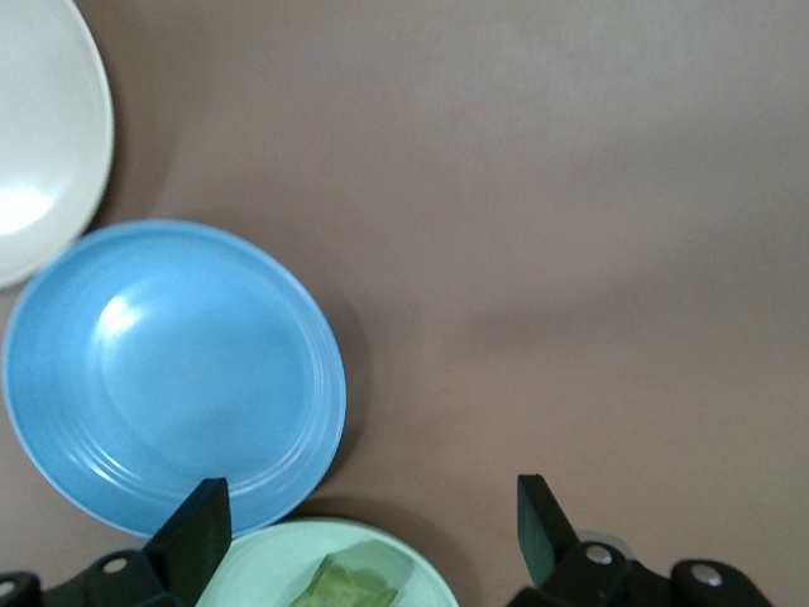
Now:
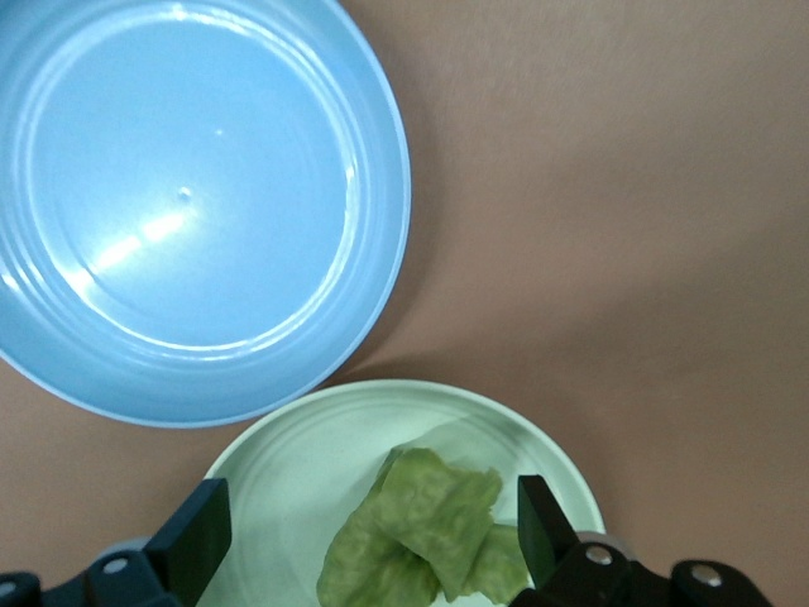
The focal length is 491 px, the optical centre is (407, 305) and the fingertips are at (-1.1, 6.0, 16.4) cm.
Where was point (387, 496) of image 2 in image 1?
[316, 599]
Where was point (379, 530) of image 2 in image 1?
out of view
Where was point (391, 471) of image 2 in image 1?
[320, 579]
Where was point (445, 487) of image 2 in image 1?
[353, 600]
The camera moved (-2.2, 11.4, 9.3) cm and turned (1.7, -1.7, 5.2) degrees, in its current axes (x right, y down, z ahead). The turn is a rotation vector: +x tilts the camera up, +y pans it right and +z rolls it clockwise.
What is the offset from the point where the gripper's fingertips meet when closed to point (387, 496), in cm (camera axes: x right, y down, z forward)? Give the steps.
Same point in image 1: (316, 599)
Lens distortion: small
Without the rotation = (316, 599) rotated by (-1.7, 1.7, -5.2) degrees = (357, 624)
Disparity in y = 624 - 496 = 128 px
Pixels from centre = 624 - 305 = 319 px
Depth = (focal length * move down - pixels from centre * move ahead) / disparity = (491 * 11.4 - 319 * 9.3) / 128 = (5597.4 - 2966.7) / 128 = 2630.7 / 128 = 20.6 cm
Right of the camera = (x - centre x) * depth / focal length = (387 - 407) * 20.6 / 491 = -0.8 cm
Down from the camera = (y - centre y) * depth / focal length = (496 - 305) * 20.6 / 491 = 8.0 cm
From the fingertips = (right, down, depth) - fingertips = (-0.8, 8.0, 20.6) - (-1.1, 6.0, 16.4) = (0.3, 2.0, 4.2) cm
Would the fingertips close on that exact spot? no
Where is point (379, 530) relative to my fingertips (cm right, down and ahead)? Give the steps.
Same point in image 1: out of view, so can't triangulate
Depth ~ 20.7 cm
Right of the camera = (x - centre x) * depth / focal length = (379 - 407) * 20.7 / 491 = -1.2 cm
Down from the camera = (y - centre y) * depth / focal length = (530 - 305) * 20.7 / 491 = 9.5 cm
From the fingertips = (right, down, depth) - fingertips = (-1.2, 9.5, 20.7) - (-1.1, 6.0, 16.4) = (-0.1, 3.5, 4.3) cm
Would the fingertips close on that exact spot? no
